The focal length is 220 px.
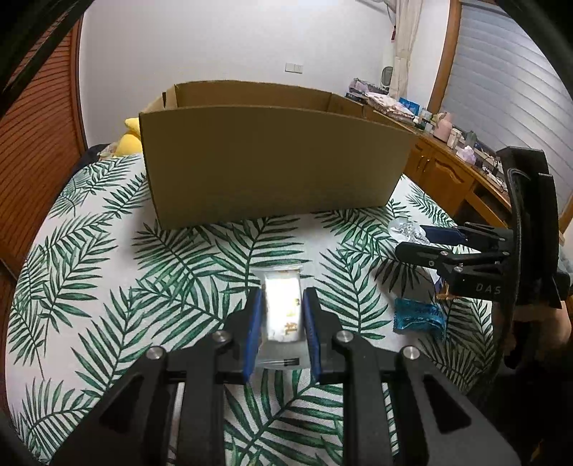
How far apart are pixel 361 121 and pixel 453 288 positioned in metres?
0.169

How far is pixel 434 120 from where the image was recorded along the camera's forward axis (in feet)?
4.303

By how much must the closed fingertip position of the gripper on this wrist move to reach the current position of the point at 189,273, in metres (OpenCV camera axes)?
(-0.082, -0.005, 0.046)

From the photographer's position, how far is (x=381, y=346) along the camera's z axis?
0.154 meters

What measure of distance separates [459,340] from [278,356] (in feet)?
0.657

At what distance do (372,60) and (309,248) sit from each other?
8.235 ft

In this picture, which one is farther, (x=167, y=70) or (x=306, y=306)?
(x=167, y=70)

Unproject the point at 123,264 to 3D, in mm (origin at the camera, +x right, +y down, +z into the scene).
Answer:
(-153, 25, 167)

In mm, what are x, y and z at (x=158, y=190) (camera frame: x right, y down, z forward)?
(-113, -43, 171)

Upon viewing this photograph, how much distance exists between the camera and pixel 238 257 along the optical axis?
19.9 centimetres

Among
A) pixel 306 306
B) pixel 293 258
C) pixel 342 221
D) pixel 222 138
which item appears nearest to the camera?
pixel 306 306

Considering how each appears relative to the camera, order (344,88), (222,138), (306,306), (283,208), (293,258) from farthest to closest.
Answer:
(344,88) → (283,208) → (293,258) → (222,138) → (306,306)

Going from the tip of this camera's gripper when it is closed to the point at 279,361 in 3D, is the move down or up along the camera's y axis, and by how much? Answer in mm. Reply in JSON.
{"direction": "down", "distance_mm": 35}

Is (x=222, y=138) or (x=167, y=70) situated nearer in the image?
(x=222, y=138)

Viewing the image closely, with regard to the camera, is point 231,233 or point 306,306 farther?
point 231,233

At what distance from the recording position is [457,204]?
1.033 meters

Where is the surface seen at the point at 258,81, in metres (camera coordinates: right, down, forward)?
(-0.229, -1.384, 1.576)

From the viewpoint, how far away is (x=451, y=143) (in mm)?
1153

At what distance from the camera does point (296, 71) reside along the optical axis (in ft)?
5.224

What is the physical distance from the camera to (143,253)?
18.1cm

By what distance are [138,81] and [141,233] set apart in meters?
1.938

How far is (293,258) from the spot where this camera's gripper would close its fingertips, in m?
0.081

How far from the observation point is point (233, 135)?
15.9 centimetres

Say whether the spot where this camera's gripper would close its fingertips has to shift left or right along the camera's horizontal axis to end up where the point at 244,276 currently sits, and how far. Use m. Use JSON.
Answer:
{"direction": "left", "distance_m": 0.034}

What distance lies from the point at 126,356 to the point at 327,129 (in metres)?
0.252

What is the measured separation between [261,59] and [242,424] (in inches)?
83.84

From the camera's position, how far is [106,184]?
0.814ft
